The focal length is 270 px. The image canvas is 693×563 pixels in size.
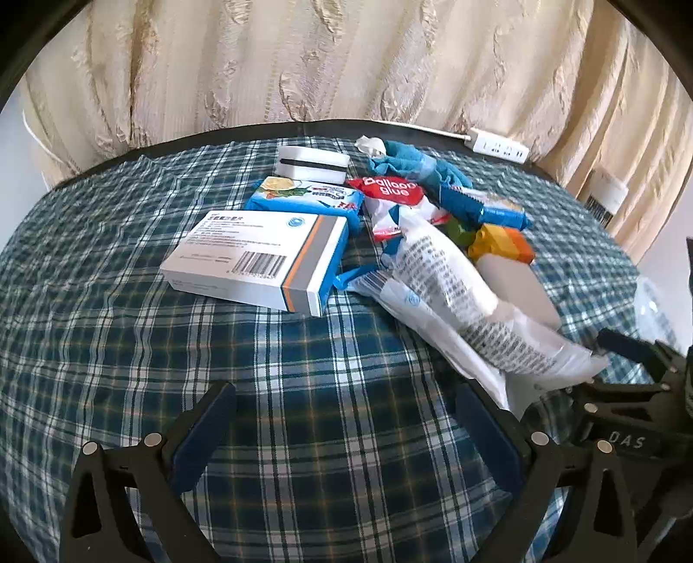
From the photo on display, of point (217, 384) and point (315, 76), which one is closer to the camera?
point (217, 384)

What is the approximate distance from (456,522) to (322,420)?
0.265ft

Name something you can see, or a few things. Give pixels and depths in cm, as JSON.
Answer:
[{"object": "plaid tablecloth", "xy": [130, 329], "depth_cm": 11.9}, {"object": "long cotton-swab bag", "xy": [459, 294], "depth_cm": 10.8}, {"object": "blue biscuit pack", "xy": [484, 207], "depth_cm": 17.0}, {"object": "white medicine box", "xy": [259, 260], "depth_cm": 13.3}, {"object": "blue wet-wipe pack", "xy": [303, 202], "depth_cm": 17.4}, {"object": "blue cloth", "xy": [406, 162], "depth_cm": 21.7}]

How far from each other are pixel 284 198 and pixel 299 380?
0.411 ft

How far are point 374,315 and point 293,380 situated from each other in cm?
5.6

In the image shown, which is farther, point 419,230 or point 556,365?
point 419,230

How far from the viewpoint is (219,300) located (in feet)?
0.465

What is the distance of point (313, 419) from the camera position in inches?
4.33

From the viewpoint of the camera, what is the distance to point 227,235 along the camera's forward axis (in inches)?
5.72

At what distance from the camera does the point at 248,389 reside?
114 millimetres

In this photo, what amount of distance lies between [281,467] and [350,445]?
3.1 centimetres

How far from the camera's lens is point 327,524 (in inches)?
3.22

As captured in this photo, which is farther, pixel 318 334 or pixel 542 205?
pixel 542 205

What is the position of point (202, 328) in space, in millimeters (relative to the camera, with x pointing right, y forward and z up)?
(-79, 129, -13)

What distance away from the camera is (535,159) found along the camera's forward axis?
0.480 metres

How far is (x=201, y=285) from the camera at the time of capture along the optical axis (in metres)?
0.133

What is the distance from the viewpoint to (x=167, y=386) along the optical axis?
0.107m

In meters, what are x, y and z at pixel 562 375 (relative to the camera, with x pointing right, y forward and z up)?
(0.093, 0.085, -0.031)
